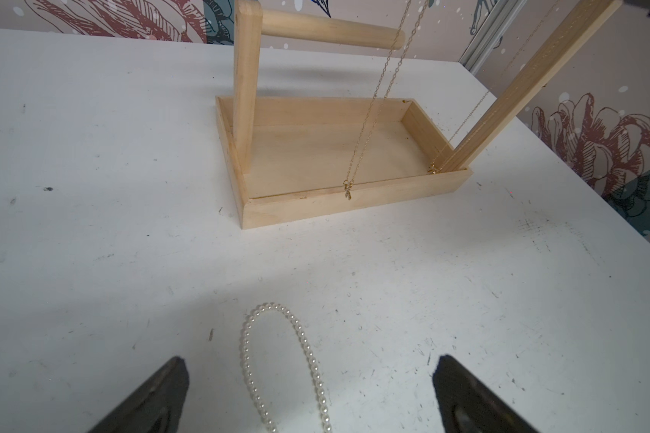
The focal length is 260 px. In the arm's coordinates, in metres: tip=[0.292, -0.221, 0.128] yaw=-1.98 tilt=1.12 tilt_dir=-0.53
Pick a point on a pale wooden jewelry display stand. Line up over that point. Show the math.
Pale wooden jewelry display stand: pixel (287, 139)
Spot straight below the gripper: (268, 395)
Error right in the image ≈ -0.003 m
Error up in the image ≈ 0.266 m
Image right, in the arm's axes = (cos(yaw), sin(yaw)) = (cos(-1.98), sin(-1.98)) = (-0.398, -0.917)
Image up, in the arm's axes = (-sin(yaw), cos(yaw)) = (0.917, -0.398)
Move = error right × image right + error up × image up = -0.003 × (-0.398, -0.917) + 0.266 × (0.917, -0.398) = (0.245, -0.103) m
Target = tip + move = (0.292, -0.221) + (0.245, -0.103) = (0.537, -0.324) m
Distance to move = √(0.245² + (-0.103)²) = 0.266 m
Lined up already (within 0.02 m)? 0.266 ≥ 0.02, so no
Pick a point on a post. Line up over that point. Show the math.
Post: pixel (570, 41)
Spot straight below the gripper: (268, 395)
Error right in the image ≈ 0.213 m
Error up in the image ≈ 0.231 m
Image right, in the arm's axes = (cos(yaw), sin(yaw)) = (cos(-1.98), sin(-1.98)) = (-0.398, -0.917)
Image up, in the arm's axes = (-sin(yaw), cos(yaw)) = (0.917, -0.398)
Move = error right × image right + error up × image up = 0.213 × (-0.398, -0.917) + 0.231 × (0.917, -0.398) = (0.127, -0.287) m
Target = tip + move = (0.292, -0.221) + (0.127, -0.287) = (0.419, -0.508) m
Distance to move = √(0.127² + (-0.287)²) = 0.314 m
Lined up already (within 0.02 m)? 0.314 ≥ 0.02, so no
